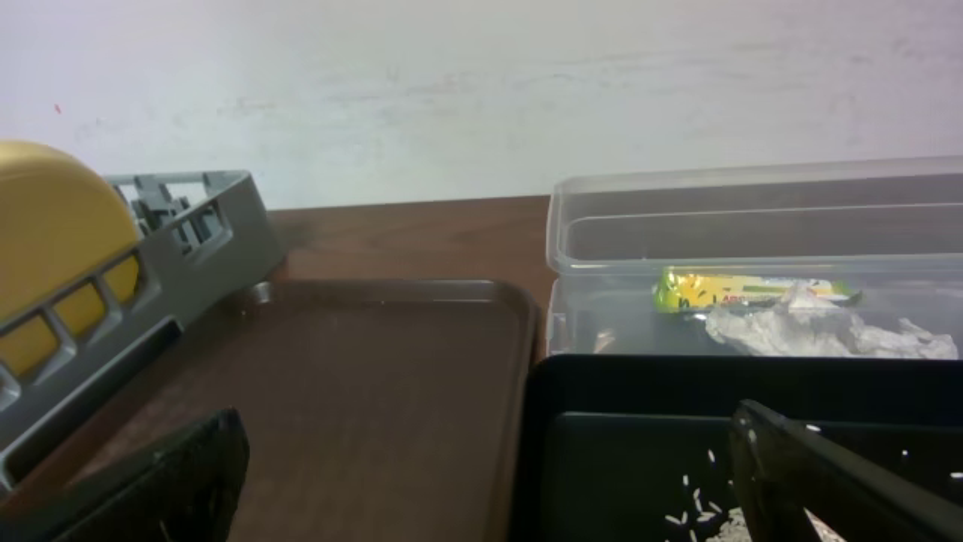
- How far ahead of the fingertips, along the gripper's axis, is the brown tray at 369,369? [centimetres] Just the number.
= 23.1
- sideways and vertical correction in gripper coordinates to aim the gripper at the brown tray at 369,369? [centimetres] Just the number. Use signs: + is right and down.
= (-8.3, 15.1)
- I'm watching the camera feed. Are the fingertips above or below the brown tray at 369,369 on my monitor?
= below
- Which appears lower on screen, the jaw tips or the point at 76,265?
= the jaw tips
